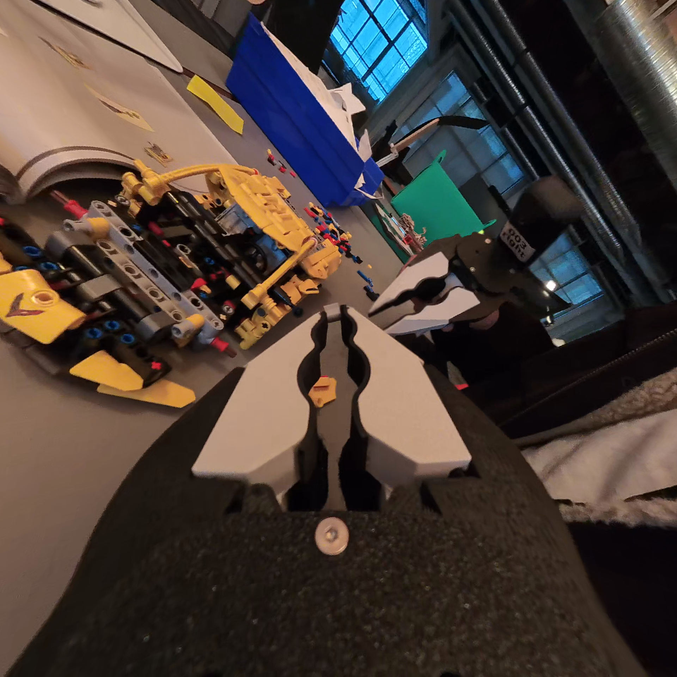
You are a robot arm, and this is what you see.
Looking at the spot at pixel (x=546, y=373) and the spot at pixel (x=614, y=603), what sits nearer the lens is the spot at pixel (x=614, y=603).
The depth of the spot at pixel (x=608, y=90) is 354.5 cm.
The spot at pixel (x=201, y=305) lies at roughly 15.6 cm from the camera.
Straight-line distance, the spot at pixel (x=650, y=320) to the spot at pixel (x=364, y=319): 31.4 cm.
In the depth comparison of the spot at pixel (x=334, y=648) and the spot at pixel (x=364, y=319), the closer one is the spot at pixel (x=334, y=648).
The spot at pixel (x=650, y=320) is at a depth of 26.4 cm.
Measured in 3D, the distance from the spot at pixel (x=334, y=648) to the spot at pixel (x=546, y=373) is 35.5 cm.
